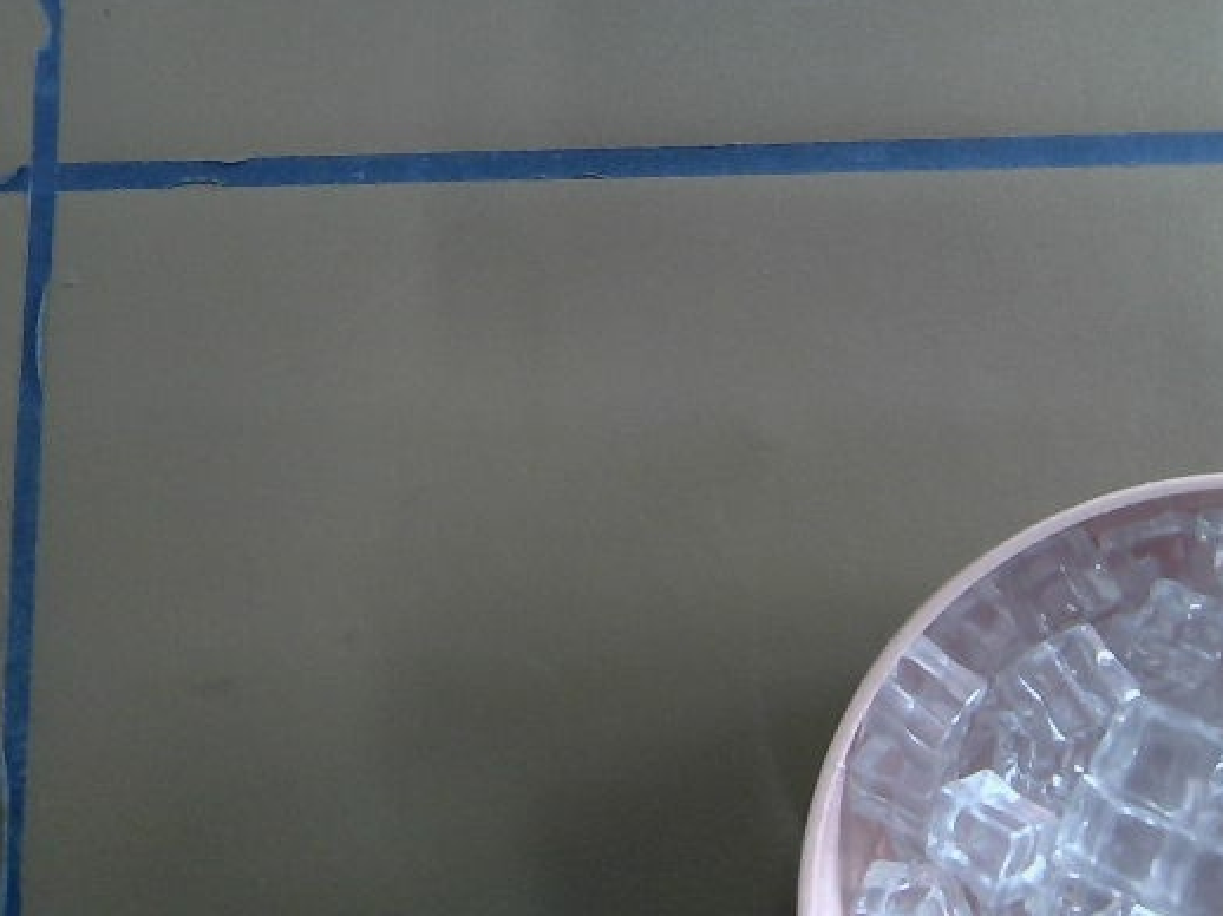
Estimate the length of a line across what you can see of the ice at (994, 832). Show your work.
Real size ≈ 2.6 cm
Opposite edges: (956, 874), (1024, 799)
Size in pixels = √((1024 − 956)² + (874 − 799)²) = 101 px
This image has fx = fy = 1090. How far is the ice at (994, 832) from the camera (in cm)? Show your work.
Distance from the camera = focal length × real size ÷ size in pixels = 1090 × 2.6 ÷ 101 = 28.1 cm
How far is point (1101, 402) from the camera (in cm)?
33.7
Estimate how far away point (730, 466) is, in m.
0.348
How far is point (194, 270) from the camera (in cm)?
37.2
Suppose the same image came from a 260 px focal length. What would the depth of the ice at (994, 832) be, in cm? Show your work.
Distance from the camera = focal length × real size ÷ size in pixels = 260 × 2.6 ÷ 101 = 6.7 cm
